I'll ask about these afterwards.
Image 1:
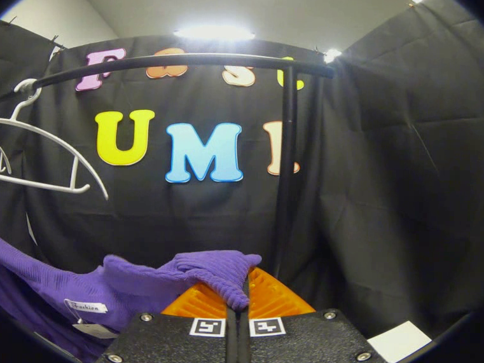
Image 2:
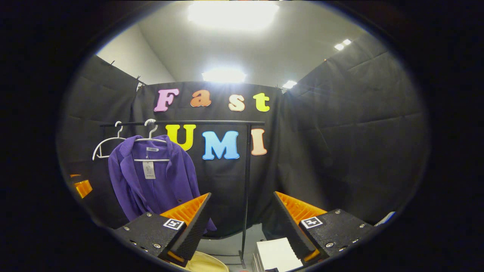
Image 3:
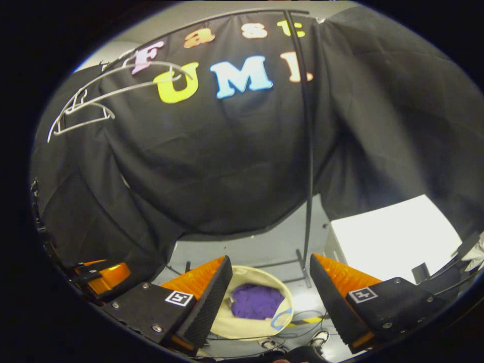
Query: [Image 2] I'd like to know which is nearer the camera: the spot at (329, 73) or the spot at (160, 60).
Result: The spot at (329, 73)
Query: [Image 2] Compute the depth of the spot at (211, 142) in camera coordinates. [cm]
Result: 117.1cm
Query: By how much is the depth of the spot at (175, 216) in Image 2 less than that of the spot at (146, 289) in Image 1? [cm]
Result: 6.0cm
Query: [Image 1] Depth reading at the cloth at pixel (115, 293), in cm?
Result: 13.8cm
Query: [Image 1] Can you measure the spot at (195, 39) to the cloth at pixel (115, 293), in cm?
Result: 137.3cm
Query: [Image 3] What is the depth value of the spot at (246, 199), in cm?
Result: 118.3cm
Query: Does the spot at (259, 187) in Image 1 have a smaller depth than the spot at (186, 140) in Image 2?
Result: Yep
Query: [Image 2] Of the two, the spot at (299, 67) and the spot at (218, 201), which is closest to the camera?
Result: The spot at (218, 201)
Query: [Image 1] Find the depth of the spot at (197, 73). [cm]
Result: 94.5cm
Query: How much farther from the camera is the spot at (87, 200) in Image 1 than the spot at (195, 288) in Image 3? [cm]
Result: 72.3cm
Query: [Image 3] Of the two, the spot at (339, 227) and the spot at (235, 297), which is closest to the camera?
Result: The spot at (339, 227)
